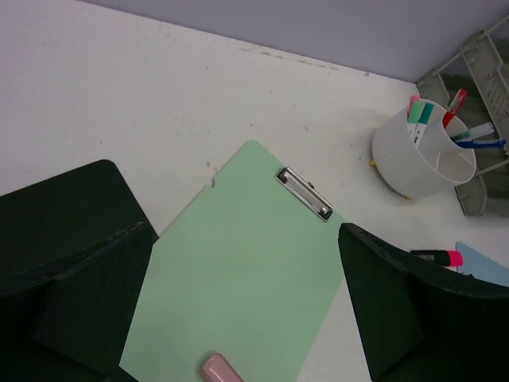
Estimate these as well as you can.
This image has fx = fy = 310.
Which direction word would mislead someone about where the pink eraser at 216,369 is relative to the blue pen at 467,145, left or right?
Right.
If someone behind the camera can't find the pink eraser at 216,369, should I say check to the left or right of the blue pen at 467,145?
Left.
If the two objects were actually the same size, which would look bigger in the image, the blue pen at 467,145 or the pink eraser at 216,369?
The pink eraser.
